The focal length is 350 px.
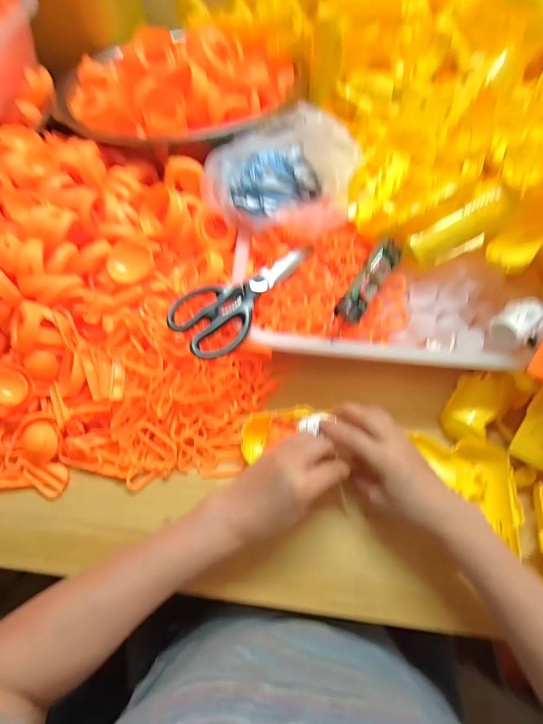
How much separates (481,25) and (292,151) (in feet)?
0.988

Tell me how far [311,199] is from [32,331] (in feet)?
1.203

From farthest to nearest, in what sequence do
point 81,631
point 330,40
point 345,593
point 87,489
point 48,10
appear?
point 48,10 → point 330,40 → point 87,489 → point 345,593 → point 81,631

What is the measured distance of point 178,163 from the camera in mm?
448

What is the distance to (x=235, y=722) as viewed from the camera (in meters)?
0.214

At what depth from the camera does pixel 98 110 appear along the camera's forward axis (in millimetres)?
498

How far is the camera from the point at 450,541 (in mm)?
317

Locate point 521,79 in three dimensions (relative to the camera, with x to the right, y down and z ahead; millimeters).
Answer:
(330, -373, 460)

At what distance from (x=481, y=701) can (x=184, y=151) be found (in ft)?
4.583

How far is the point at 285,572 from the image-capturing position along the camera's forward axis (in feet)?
1.204

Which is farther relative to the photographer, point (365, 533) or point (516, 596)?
point (365, 533)

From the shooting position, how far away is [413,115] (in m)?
0.443

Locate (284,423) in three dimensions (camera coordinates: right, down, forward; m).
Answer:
(0.016, 0.072, 0.412)

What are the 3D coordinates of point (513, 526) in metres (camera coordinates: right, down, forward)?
(0.255, 0.174, 0.367)

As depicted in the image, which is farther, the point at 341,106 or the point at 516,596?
the point at 341,106

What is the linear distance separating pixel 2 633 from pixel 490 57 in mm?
812

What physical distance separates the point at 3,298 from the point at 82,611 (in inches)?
13.14

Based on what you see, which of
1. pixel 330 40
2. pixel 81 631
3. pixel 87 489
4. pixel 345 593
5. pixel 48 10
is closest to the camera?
pixel 81 631

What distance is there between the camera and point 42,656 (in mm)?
258

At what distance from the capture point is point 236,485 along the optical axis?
1.137 feet

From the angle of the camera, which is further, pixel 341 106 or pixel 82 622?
pixel 341 106

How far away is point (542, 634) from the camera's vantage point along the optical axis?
0.897 ft

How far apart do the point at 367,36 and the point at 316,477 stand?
1.976 feet
